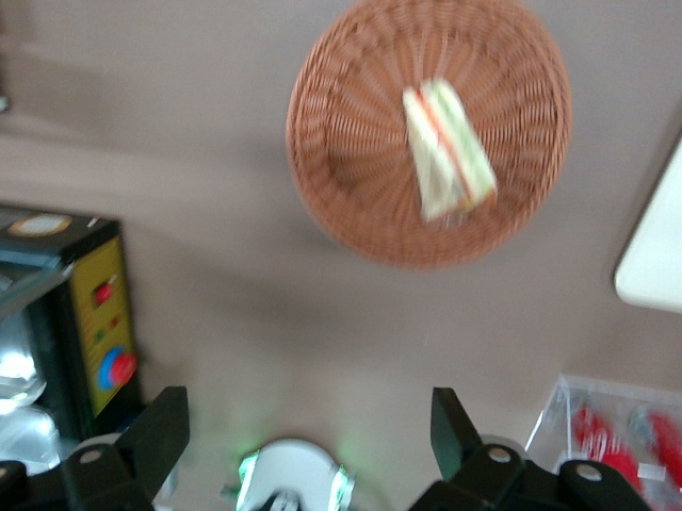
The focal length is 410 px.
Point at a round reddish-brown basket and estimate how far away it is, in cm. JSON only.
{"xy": [341, 160], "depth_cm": 49.4}
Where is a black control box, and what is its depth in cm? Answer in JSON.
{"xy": [86, 320], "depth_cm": 49.8}
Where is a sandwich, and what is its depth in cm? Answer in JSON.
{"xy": [448, 149], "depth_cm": 39.7}
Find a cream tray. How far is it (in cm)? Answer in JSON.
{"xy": [652, 267], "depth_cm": 51.2}
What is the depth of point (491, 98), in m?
0.453
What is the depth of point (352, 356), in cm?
60.7
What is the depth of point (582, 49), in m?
0.434
